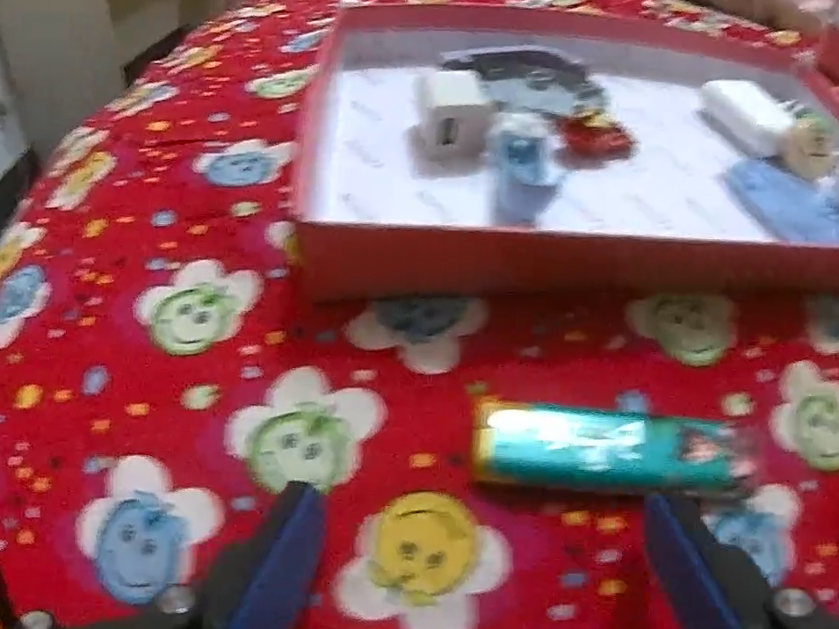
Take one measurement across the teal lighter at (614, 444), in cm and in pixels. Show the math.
True span ≈ 2.0 cm
Opposite edges: (610, 491), (618, 412)
Span in pixels = √((618 − 610)² + (491 − 412)²) = 79 px
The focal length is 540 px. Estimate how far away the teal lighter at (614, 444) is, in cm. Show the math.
Depth = focal length × true span ÷ span in pixels = 540 × 2.0 ÷ 79 = 13.7 cm
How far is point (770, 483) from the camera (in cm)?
13.9
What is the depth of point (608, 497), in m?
0.13
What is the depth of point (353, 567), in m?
0.12
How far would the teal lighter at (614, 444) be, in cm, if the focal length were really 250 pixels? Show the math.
Depth = focal length × true span ÷ span in pixels = 250 × 2.0 ÷ 79 = 6.3 cm
